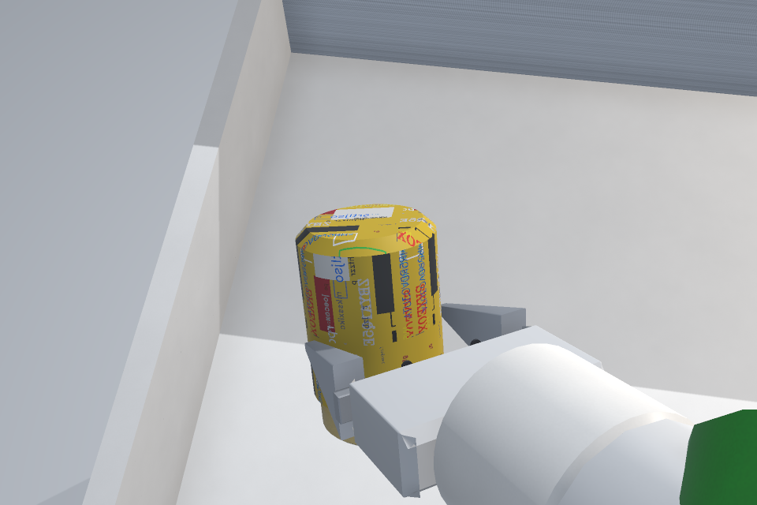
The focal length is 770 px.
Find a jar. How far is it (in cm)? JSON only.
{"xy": [371, 287], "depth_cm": 34.7}
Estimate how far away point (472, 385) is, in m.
0.264
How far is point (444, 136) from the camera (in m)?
0.744
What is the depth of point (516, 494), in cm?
22.9
